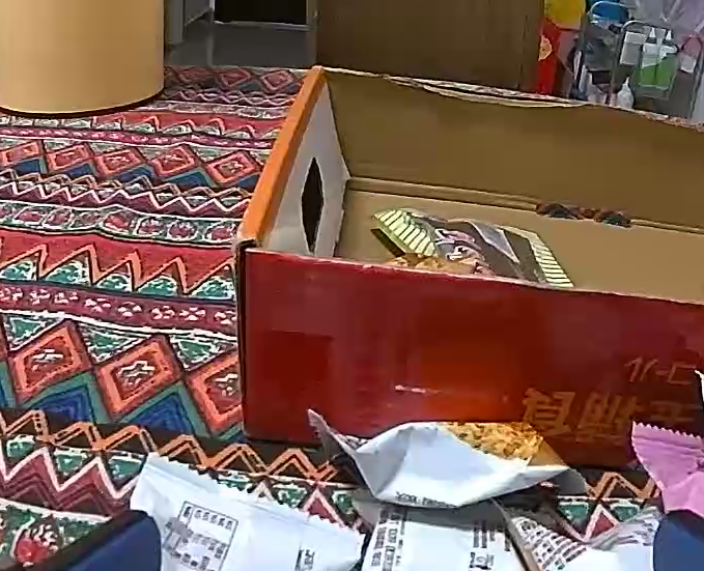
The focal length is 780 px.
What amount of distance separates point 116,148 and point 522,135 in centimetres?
25.1

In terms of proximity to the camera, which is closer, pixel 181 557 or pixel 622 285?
pixel 181 557

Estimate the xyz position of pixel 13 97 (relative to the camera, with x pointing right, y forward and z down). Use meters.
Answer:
(-0.254, 0.530, -0.142)

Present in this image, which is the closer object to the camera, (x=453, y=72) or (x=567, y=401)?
(x=567, y=401)

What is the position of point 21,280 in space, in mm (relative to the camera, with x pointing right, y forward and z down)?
(-150, 329, -4)

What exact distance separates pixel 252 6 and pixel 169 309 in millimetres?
4708

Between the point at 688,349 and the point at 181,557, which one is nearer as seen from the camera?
the point at 181,557

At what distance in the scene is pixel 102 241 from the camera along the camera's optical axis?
0.36 meters

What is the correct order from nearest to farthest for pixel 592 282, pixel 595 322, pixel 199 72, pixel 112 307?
pixel 595 322 → pixel 112 307 → pixel 592 282 → pixel 199 72

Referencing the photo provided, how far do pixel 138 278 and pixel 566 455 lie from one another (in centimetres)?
20.0

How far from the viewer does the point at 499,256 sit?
342 millimetres

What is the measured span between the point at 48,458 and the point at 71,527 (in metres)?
0.03

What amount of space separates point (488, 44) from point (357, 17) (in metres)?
0.22

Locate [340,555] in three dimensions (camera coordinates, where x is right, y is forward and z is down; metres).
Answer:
(-0.003, 0.186, 0.067)

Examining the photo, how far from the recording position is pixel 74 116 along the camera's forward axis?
537 millimetres

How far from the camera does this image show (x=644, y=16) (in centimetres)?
239.2

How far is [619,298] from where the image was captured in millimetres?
212

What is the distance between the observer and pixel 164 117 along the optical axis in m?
0.54

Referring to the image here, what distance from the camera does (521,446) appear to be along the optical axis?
19.4cm

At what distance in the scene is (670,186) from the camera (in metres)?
0.43

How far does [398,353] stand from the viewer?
0.23 metres

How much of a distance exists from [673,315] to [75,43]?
45.8 centimetres

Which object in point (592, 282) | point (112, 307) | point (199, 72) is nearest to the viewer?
point (112, 307)
